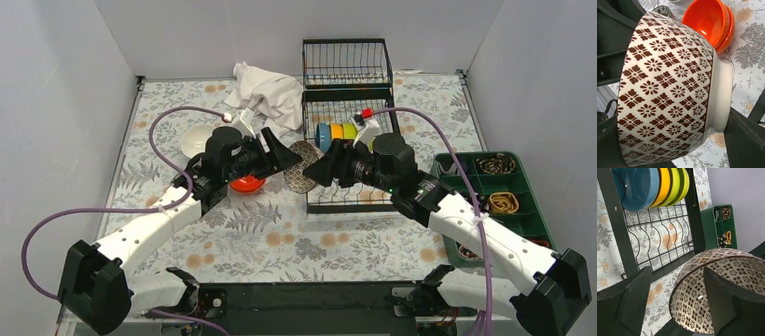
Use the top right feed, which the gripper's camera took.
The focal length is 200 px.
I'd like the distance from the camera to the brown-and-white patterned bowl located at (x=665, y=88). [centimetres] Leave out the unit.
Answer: 10.3
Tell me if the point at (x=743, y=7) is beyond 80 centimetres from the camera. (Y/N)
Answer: N
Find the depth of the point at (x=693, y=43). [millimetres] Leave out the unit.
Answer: 119
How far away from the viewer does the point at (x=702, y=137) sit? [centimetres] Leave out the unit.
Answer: 12.3
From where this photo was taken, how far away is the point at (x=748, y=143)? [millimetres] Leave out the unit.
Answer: 89
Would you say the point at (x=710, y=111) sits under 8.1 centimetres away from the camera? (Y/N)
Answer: N
